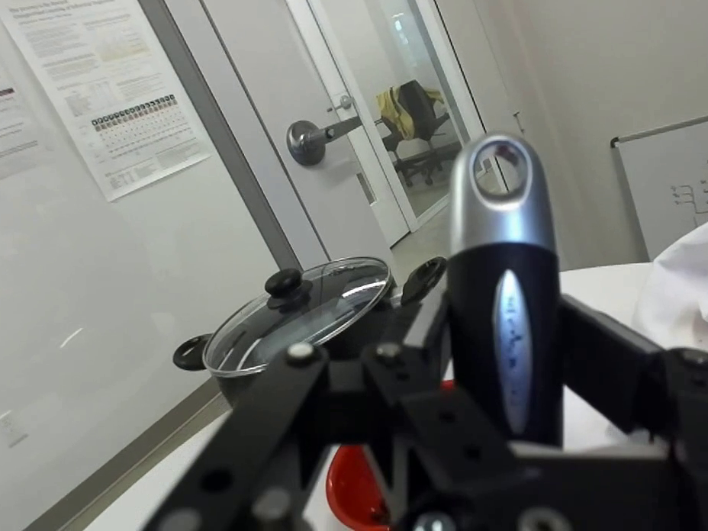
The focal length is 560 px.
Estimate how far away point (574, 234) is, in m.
2.124
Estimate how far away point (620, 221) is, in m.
2.004
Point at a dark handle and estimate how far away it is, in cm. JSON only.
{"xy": [481, 265], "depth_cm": 15.3}
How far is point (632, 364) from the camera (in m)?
0.130
